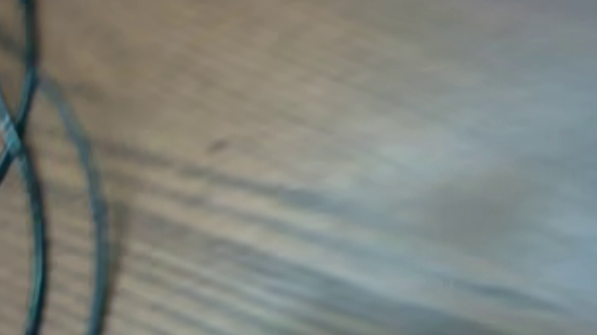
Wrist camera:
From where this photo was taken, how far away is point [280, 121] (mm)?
227 millimeters from the camera.
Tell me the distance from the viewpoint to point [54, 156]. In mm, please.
It's about 249 millimeters away.
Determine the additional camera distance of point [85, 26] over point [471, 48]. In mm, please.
by 40 millimeters
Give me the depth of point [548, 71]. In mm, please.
207 millimeters.
